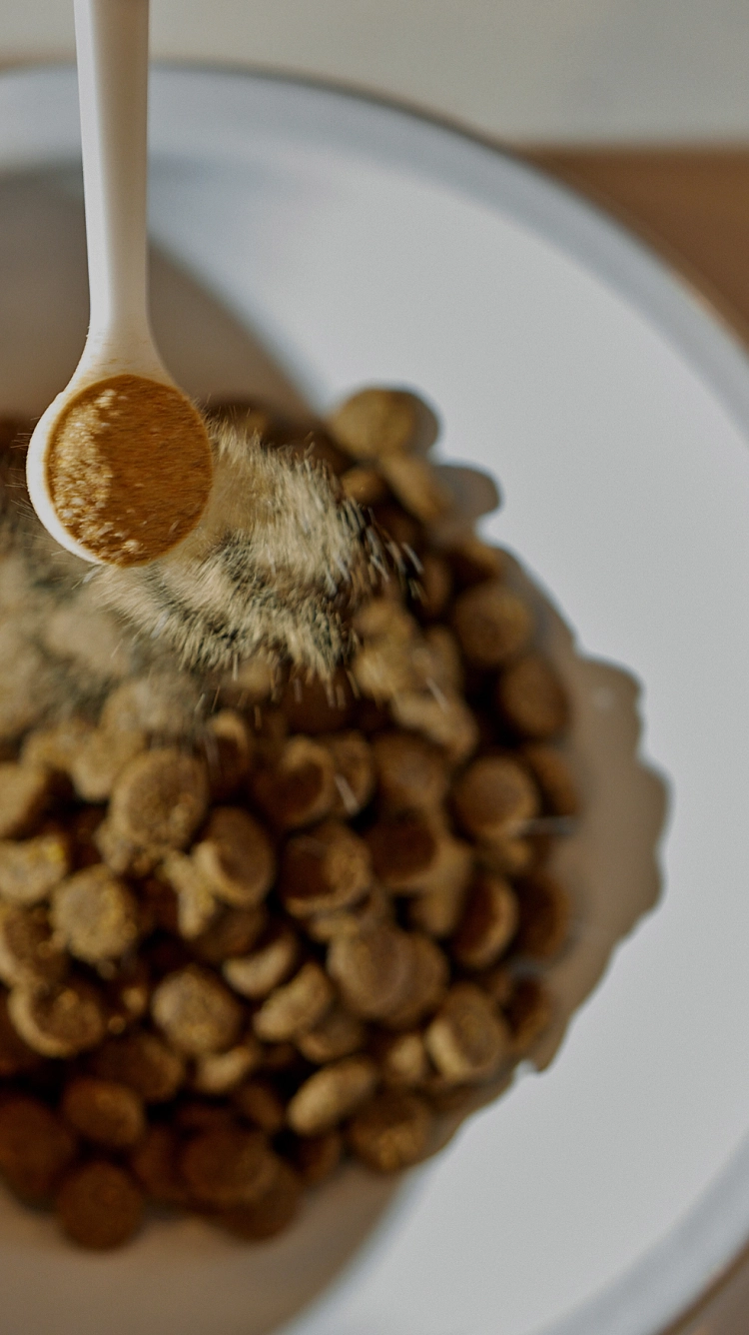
the round brown kibble piece at x=235, y=857 depth (centimeters): 18
range to the surface at x=258, y=290 (centimeters): 19
the surface at x=92, y=507 camera range (centimeters): 15
depth reading for the surface at x=602, y=1118 (centimeters): 18
depth of the surface at x=478, y=161 (centimeters): 17
